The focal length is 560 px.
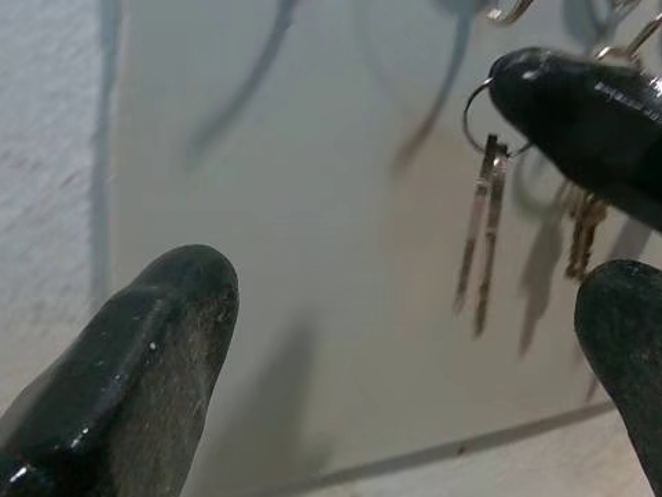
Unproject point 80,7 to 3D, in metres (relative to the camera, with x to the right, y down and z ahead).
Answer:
(-0.058, -0.056, 0.132)

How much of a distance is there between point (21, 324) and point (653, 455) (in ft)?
0.470

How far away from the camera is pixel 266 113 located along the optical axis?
0.513 feet

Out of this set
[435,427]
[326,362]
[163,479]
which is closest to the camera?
[163,479]

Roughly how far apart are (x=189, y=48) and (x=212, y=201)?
0.133 feet

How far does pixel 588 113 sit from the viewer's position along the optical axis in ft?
0.411

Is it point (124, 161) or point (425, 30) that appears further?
point (425, 30)

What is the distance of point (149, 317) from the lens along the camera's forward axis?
7.3 cm

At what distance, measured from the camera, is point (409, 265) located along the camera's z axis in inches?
7.63

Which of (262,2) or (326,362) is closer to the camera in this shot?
(262,2)

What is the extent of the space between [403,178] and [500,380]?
4.22 inches

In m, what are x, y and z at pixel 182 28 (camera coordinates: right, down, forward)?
(-0.037, -0.056, 0.141)

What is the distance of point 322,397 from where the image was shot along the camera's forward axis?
0.640 ft

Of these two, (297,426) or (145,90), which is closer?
(145,90)

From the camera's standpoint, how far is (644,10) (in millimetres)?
209

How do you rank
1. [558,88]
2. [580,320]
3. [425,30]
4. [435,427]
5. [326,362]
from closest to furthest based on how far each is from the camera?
[580,320], [558,88], [425,30], [326,362], [435,427]

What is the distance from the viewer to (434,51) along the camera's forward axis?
0.570 ft

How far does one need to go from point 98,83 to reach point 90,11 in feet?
0.054

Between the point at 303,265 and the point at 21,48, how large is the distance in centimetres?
9.2

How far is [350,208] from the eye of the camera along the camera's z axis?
0.580ft

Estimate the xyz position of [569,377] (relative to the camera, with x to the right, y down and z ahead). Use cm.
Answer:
(11.3, 6.1, 25.8)

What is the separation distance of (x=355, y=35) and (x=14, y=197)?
0.328 ft

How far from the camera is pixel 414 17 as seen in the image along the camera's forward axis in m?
0.167
